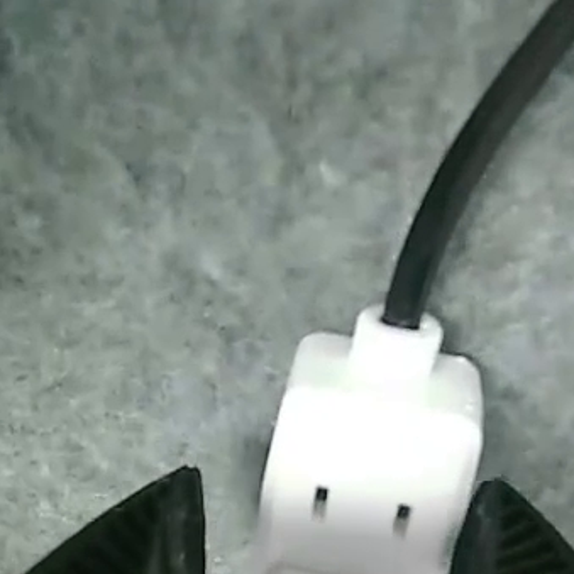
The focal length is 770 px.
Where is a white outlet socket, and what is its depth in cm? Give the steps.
Pixel: (369, 461)
Edges: (270, 451), (470, 496)
Size in the image = √((470 − 270)² + (496 − 451)²) = 205 px
Real size ≈ 3.4 cm
Distance = focal length × real size ÷ size in the image = 770 × 3.4 ÷ 205 = 12.8 cm
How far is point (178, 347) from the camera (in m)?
0.14
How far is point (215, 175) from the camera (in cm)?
12.1
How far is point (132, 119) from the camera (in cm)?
11.8
